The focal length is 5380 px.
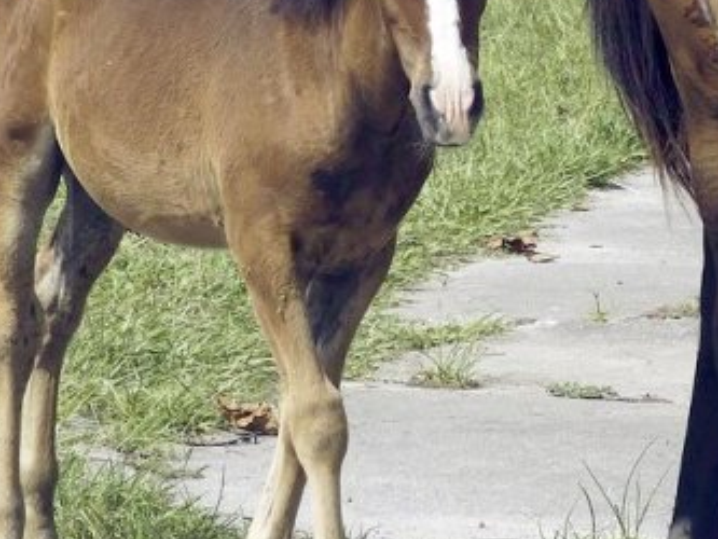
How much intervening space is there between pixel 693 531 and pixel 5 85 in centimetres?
206

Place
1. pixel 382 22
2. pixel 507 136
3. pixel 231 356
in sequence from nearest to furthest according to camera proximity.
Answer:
pixel 382 22, pixel 231 356, pixel 507 136

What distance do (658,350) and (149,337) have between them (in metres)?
1.82

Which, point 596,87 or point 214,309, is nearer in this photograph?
point 214,309

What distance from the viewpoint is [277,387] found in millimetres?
15336

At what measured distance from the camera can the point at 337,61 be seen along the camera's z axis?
37.3 feet

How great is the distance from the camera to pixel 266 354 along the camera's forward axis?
15.7m

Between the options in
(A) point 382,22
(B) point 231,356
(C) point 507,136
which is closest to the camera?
(A) point 382,22

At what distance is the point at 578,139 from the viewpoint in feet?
70.2

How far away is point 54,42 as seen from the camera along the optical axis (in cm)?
1275

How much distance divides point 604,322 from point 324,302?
544cm

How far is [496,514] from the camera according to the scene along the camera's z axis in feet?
43.7

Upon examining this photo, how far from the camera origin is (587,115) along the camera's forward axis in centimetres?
2201

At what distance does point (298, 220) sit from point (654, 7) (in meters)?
1.72

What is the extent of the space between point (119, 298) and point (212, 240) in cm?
437

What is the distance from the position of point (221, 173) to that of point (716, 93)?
1.32m

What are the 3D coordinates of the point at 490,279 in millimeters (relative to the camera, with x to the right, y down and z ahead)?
(445, 33, 18202)

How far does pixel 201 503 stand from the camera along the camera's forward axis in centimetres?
1334

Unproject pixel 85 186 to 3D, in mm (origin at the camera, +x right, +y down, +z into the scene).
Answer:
(-640, -194, 12601)

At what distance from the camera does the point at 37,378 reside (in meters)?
12.7

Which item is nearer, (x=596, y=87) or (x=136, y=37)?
(x=136, y=37)

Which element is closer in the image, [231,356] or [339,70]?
[339,70]

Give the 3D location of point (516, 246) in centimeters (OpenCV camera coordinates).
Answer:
(55, -8, 1893)
